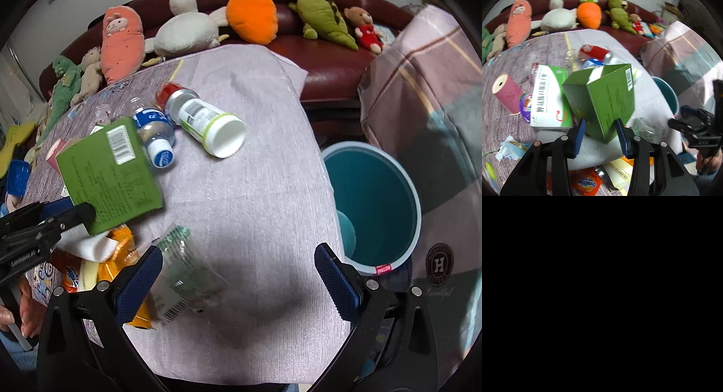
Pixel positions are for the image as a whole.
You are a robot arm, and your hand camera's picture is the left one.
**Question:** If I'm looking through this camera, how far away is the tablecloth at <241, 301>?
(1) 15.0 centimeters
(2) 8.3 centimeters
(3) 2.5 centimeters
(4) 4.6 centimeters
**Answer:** 1

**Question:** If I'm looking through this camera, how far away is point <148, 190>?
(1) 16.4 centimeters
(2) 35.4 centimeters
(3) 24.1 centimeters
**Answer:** 1

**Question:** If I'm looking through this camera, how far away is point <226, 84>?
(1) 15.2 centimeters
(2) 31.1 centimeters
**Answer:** 2

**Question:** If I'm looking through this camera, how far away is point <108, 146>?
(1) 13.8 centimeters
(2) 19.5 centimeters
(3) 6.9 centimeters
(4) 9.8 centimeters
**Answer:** 1

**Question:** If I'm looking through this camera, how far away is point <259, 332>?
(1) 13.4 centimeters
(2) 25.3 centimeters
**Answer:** 1

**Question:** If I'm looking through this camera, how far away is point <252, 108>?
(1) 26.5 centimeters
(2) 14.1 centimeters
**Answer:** 1

